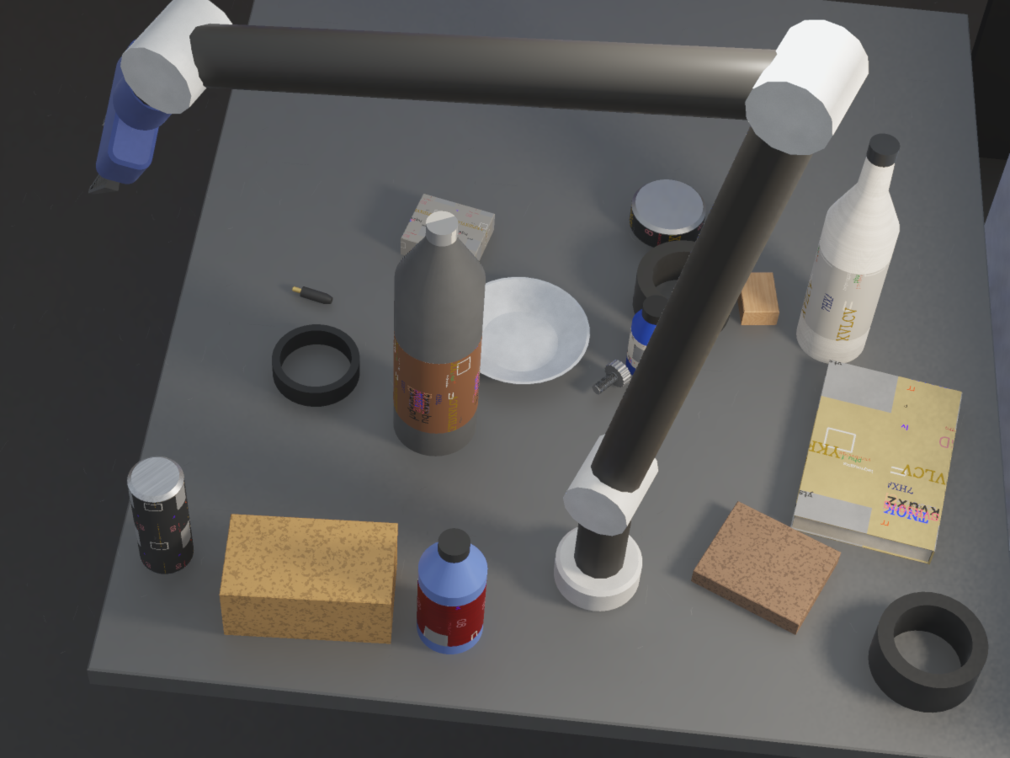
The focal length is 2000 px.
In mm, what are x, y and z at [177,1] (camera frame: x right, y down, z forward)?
(-261, -300, 1594)

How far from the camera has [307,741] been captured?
278.4 centimetres

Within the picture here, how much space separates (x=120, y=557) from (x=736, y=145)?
891 mm

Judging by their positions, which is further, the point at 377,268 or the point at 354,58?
the point at 377,268

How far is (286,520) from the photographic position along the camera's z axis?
1.94 metres

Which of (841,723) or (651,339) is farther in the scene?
(841,723)

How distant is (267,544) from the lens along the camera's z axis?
191.7 cm

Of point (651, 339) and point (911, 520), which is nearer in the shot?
point (651, 339)

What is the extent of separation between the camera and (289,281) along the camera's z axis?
2.22 metres

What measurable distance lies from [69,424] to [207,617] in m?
1.22

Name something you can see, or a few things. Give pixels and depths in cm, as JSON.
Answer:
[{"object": "bolt", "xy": [613, 376], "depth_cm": 213.4}, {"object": "can", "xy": [667, 212], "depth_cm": 226.2}]

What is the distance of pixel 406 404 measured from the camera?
6.662ft

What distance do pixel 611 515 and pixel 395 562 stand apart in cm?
22.8

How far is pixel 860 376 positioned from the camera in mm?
2143

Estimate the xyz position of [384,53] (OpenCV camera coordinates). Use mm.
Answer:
(-91, -244, 1505)

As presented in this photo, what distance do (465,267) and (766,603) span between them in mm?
445

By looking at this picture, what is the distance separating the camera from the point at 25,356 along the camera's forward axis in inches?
124.93

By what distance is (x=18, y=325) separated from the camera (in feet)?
10.54
